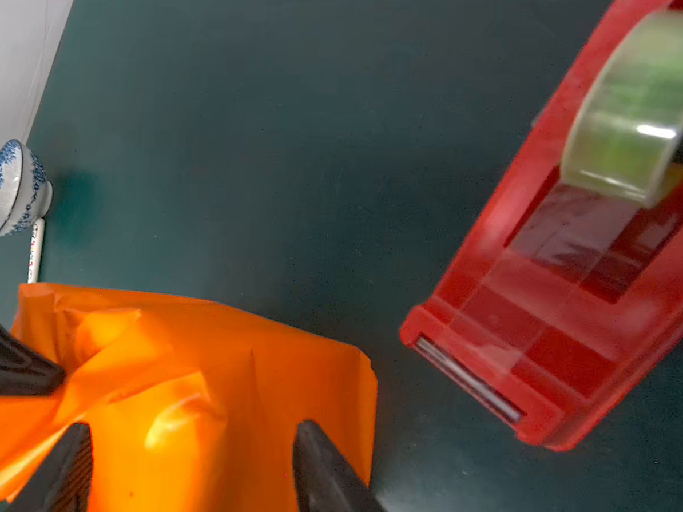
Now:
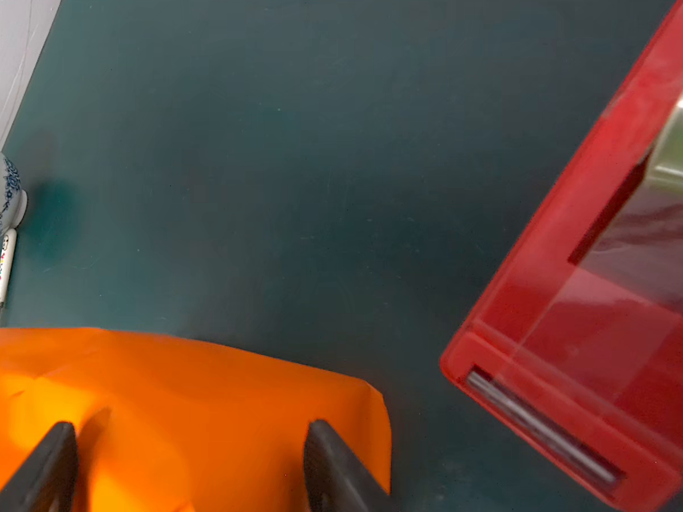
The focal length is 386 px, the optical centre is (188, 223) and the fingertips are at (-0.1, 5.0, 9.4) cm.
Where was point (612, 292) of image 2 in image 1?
[530, 269]
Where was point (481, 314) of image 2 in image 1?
[438, 289]
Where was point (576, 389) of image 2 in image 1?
[494, 348]
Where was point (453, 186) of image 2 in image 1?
[431, 174]
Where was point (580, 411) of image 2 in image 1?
[495, 365]
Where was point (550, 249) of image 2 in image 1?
[490, 235]
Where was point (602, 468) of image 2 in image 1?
[511, 409]
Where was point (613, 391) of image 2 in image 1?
[523, 350]
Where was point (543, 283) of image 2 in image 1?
[482, 263]
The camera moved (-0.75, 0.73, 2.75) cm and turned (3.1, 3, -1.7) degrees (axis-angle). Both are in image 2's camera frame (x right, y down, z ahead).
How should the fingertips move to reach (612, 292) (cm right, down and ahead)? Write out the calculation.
Same point in image 1: (530, 269)
Lens distortion: small
With the camera's turn undone = (530, 269) rotated by (-3.1, -3, 1.7) degrees = (496, 297)
Parallax in x = 496 − 612 = -116 px
Pixels from centre = 496 − 188 = 308 px
Depth = (focal length × move right − pixels from centre × move ahead) ÷ parallax = (386 × (-0.75) − 308 × 2.75) ÷ (-116) = (-289.5 − 847) ÷ (-116) = -1136.5 ÷ (-116) = 9.8 cm
Right of the camera = (x − centre x) × depth ÷ focal length = (612 − 188) × 9.8 ÷ 386 = 10.8 cm
Down from the camera = (y − centre y) × depth ÷ focal length = (292 − 223) × 9.8 ÷ 386 = 1.8 cm
From the fingertips = (right, down, depth) − fingertips = (10.8, 1.8, 9.8) − (-0.1, 5.0, 9.4) = (10.9, -3.2, 0.4) cm
Would closing now pinch that exact spot? no
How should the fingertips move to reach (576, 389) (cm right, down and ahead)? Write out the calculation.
Same point in image 1: (494, 348)
Lens distortion: small
With the camera's turn undone = (494, 348) rotated by (-3.1, -3, 1.7) degrees = (464, 375)
Parallax in x = 464 − 576 = -112 px
Pixels from centre = 464 − 188 = 276 px
Depth = (focal length × move right − pixels from centre × move ahead) ÷ parallax = (386 × (-0.75) − 276 × 2.75) ÷ (-112) = (-289.5 − 759) ÷ (-112) = -1048.5 ÷ (-112) = 9.4 cm
Right of the camera ≈ 9.5 cm
Down from the camera ≈ 3.8 cm
From the fingertips = (right, down, depth) − fingertips = (9.5, 3.8, 9.4) − (-0.1, 5.0, 9.4) = (9.6, -1.2, 0.0) cm
Would closing now pinch that exact spot? no
